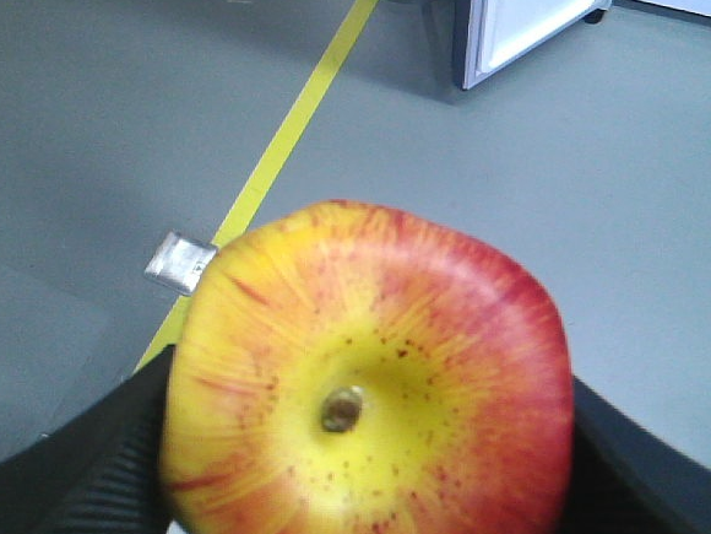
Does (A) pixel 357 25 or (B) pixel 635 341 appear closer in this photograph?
(B) pixel 635 341

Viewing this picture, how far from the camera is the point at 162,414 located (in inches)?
3.97

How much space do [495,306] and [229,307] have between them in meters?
0.043

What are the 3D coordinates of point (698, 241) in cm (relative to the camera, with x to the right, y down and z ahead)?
(61.4, -4.7, 109.4)

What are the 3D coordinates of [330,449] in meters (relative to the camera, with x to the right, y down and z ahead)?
(-0.004, 0.029, 0.099)

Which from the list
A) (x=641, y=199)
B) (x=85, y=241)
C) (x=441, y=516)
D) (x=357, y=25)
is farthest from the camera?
(x=357, y=25)

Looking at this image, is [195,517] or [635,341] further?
[635,341]

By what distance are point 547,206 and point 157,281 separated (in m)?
0.771

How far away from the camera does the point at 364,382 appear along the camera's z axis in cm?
10.3

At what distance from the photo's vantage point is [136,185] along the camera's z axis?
1299 mm

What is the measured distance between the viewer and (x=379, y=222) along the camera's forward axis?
4.15 inches

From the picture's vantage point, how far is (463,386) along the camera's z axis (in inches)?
3.87

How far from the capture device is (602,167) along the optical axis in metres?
1.177

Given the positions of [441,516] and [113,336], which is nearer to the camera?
[441,516]

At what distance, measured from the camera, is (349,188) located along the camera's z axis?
1.231m

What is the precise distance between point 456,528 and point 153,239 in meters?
1.226

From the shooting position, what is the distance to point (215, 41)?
144.9cm

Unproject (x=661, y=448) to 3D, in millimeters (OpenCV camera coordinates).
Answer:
(46, 27, 93)

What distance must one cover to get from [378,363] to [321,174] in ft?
3.848

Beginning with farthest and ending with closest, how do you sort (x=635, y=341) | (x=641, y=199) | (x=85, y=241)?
(x=85, y=241) → (x=641, y=199) → (x=635, y=341)

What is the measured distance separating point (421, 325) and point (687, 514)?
43 millimetres

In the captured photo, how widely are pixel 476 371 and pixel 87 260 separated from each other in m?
1.271

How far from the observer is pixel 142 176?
1.309 m
